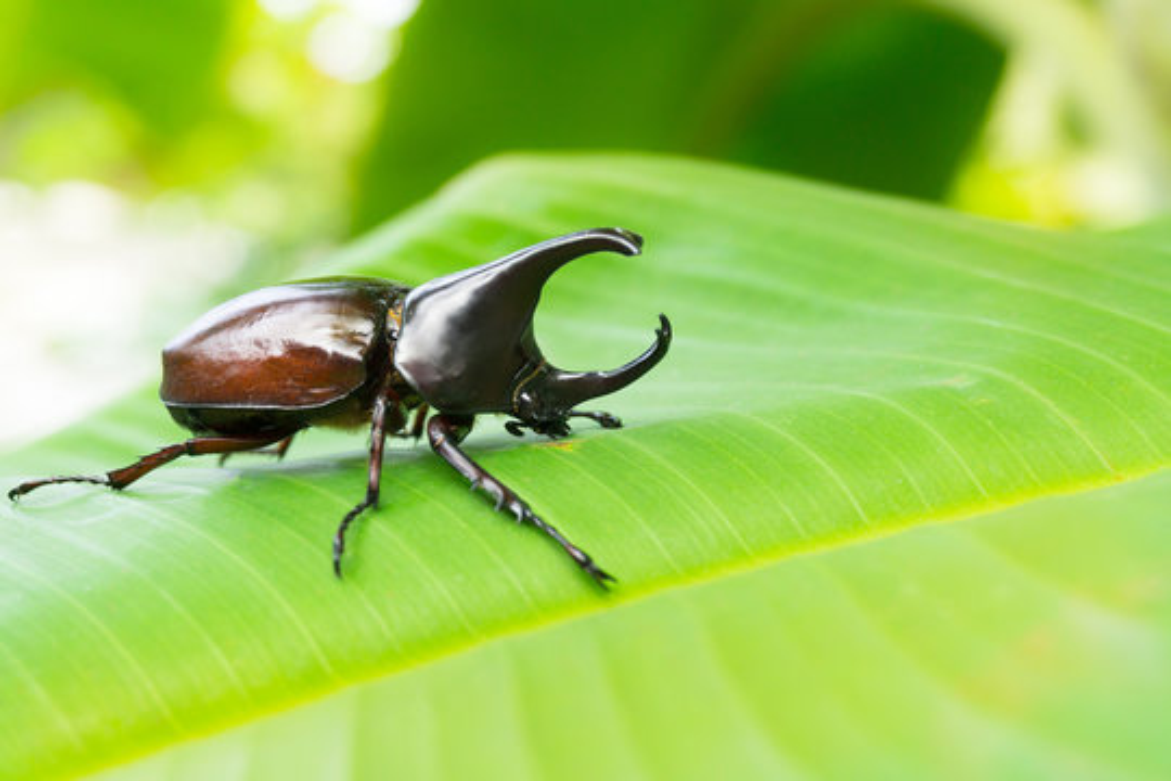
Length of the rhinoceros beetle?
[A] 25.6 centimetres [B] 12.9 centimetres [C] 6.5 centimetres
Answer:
C
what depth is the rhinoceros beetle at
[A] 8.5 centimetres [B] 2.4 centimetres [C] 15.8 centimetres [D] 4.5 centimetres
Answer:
C
